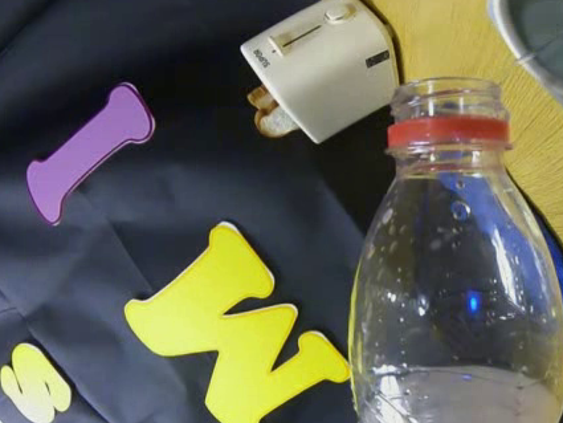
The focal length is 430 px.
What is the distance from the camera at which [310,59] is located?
0.429 metres

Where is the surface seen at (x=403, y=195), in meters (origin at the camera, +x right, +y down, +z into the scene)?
(0.028, -0.004, 0.095)

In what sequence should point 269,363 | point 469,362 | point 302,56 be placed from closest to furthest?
1. point 469,362
2. point 302,56
3. point 269,363

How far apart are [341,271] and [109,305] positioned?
47.9 cm

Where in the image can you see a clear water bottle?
(459, 317)

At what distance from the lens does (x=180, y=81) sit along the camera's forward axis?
70.9 cm

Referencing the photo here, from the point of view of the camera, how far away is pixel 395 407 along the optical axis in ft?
0.271

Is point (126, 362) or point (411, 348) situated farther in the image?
point (126, 362)

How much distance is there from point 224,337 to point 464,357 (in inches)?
25.94

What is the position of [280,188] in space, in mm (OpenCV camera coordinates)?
(-3, -39, 656)

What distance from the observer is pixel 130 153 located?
2.375 feet

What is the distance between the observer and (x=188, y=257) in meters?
0.707

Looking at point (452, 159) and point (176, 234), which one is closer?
point (452, 159)

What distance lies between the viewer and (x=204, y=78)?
698mm

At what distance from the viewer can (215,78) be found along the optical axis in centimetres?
69.4

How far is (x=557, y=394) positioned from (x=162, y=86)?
0.774m

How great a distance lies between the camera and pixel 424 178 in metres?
0.092

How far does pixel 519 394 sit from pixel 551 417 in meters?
0.015
